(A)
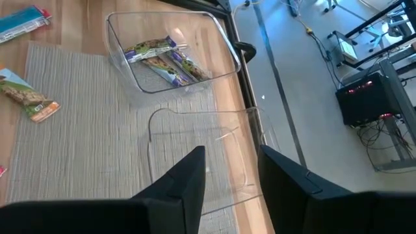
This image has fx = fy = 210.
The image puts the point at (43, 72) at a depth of 35 cm.
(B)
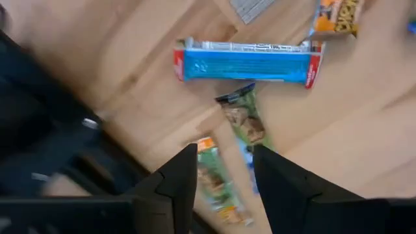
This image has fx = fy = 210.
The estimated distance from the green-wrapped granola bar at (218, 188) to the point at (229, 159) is 5 cm.
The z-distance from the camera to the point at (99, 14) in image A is 44 cm.
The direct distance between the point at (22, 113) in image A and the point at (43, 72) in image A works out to 8 cm.
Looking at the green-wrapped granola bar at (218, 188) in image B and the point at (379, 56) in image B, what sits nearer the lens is the point at (379, 56) in image B.
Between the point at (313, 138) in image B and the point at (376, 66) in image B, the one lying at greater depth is the point at (313, 138) in image B.
